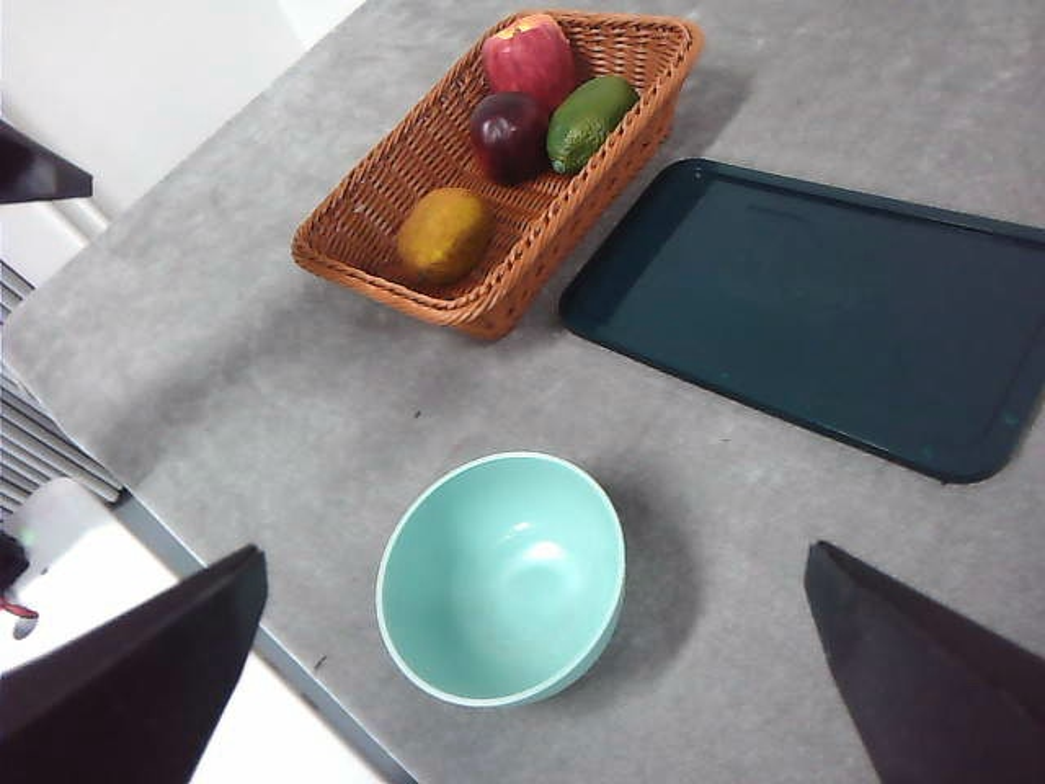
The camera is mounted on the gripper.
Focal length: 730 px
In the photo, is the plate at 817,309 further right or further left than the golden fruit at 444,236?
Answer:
Right.
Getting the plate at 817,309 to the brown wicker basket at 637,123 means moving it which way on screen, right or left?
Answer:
Left.
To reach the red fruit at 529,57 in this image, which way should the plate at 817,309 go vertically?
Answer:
Up.
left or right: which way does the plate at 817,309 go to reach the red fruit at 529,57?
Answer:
Left.
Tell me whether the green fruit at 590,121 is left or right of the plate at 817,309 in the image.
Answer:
Left.
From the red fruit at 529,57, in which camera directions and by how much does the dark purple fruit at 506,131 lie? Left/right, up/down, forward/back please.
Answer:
Left: 1.6 cm / down: 6.3 cm / back: 2.6 cm.
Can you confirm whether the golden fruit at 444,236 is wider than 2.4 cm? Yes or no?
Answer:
Yes.
